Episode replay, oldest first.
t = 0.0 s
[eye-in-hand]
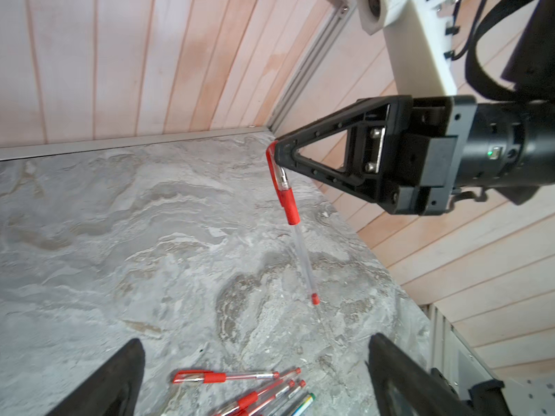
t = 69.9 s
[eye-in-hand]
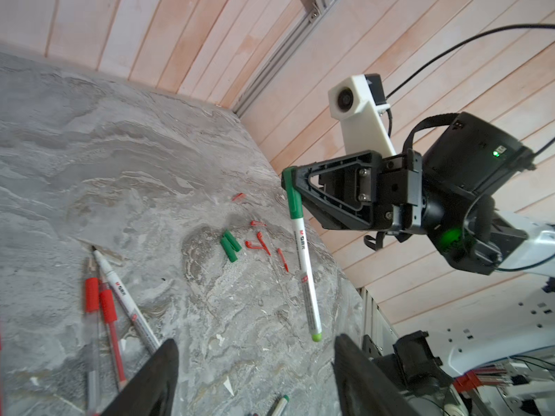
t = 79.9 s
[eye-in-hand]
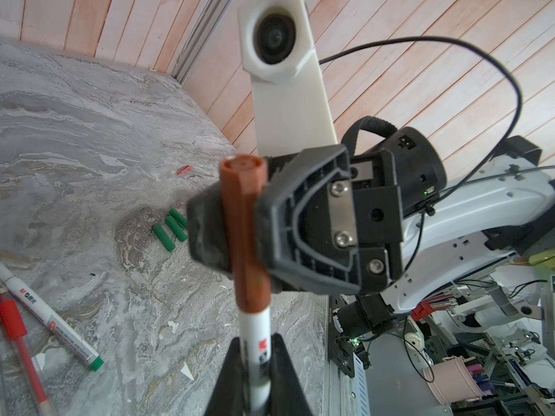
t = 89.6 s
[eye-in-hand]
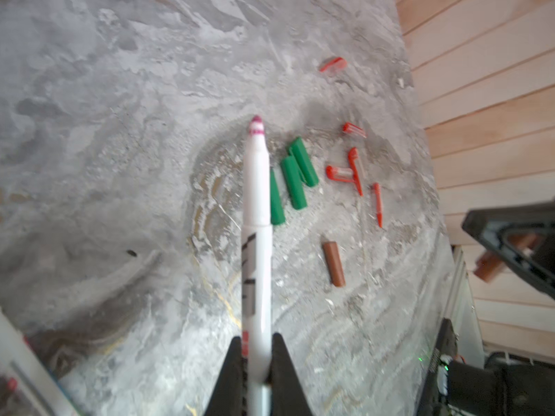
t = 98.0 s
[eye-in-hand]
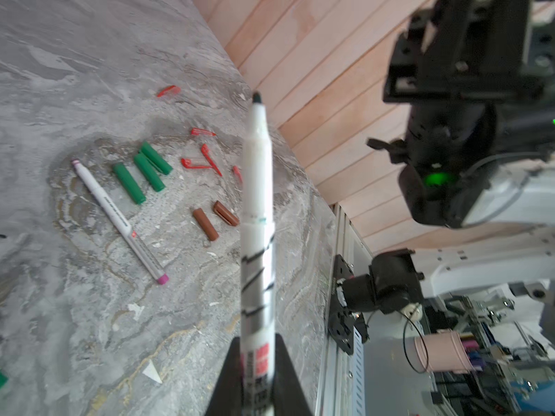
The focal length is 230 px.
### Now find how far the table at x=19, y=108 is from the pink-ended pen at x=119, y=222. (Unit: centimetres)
11.7 cm

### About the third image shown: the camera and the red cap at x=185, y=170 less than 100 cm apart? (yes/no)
Yes

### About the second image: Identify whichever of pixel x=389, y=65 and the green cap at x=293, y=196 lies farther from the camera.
Pixel x=389, y=65

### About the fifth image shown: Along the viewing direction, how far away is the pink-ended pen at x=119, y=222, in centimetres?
19.6 cm

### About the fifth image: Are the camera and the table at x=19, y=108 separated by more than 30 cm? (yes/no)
No

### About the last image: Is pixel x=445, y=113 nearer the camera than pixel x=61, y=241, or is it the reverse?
Pixel x=61, y=241

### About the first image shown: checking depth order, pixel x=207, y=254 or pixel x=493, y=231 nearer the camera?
Pixel x=207, y=254

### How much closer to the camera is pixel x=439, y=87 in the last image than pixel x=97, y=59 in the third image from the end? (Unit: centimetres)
28.3 cm

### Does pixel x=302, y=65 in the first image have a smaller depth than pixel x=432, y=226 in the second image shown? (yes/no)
No

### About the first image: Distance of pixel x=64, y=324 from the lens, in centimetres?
22.9 cm

